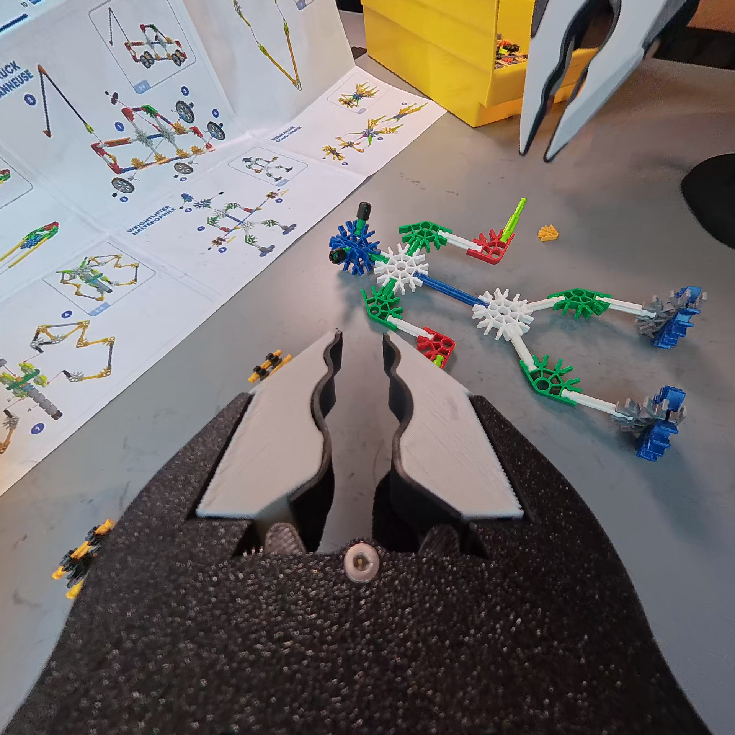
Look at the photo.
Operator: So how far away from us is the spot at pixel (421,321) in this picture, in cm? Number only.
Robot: 21.5
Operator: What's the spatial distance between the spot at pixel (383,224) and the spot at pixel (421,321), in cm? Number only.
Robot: 11.1
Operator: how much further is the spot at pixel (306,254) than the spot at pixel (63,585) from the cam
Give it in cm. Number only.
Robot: 10.9
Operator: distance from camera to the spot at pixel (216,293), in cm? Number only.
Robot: 23.3
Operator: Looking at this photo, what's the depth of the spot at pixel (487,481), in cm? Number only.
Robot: 7.1
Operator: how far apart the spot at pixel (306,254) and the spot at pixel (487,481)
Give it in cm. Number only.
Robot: 23.0
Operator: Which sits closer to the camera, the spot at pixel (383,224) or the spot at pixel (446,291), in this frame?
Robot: spot at pixel (446,291)
